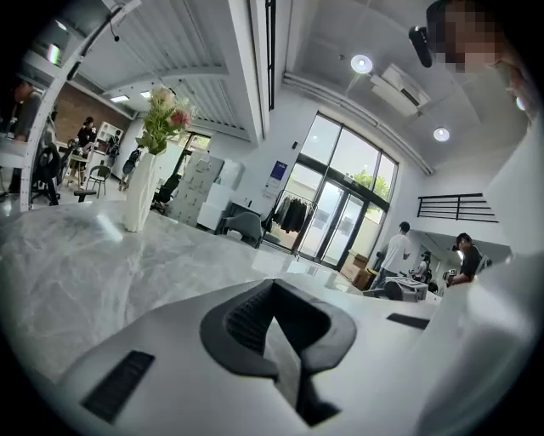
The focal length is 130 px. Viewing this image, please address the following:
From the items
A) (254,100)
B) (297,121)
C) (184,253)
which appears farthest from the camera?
(297,121)

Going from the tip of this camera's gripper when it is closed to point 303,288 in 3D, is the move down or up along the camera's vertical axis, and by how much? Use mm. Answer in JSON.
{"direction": "down", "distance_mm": 189}

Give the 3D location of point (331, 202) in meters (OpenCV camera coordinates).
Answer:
(1.730, -0.443, 3.568)

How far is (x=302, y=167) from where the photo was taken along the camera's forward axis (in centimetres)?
343.3

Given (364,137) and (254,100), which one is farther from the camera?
(364,137)

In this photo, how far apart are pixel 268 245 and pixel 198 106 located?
412.0cm

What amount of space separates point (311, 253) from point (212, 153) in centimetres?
396.7

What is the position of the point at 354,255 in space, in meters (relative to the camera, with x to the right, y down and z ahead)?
(2.375, 1.118, 3.287)

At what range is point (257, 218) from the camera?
166.9 centimetres

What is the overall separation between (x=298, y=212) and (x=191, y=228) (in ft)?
8.882

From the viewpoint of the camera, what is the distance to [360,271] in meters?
2.877

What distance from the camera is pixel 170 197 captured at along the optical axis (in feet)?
9.394

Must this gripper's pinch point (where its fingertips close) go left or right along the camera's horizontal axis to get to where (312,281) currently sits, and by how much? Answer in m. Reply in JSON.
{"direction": "right", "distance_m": 0.159}

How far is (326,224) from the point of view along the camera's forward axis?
141.98 inches

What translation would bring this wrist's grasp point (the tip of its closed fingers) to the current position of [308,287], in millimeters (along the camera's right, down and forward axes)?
(122, 198, 311)

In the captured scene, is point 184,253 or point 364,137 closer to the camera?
point 184,253

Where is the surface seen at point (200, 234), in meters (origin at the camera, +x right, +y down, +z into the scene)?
(-0.283, 0.068, 0.467)

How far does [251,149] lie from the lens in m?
3.135

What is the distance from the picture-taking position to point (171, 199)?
9.441ft

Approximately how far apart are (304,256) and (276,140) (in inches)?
132.51

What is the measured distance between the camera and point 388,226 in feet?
10.793

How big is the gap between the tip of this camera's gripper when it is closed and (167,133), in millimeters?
394

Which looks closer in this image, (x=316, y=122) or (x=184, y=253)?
(x=184, y=253)

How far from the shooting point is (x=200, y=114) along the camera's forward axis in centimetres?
271.0

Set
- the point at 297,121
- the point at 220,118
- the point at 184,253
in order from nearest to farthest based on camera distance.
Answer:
1. the point at 184,253
2. the point at 220,118
3. the point at 297,121

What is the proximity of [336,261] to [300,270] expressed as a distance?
3.826 metres

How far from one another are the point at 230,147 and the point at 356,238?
180.18 inches
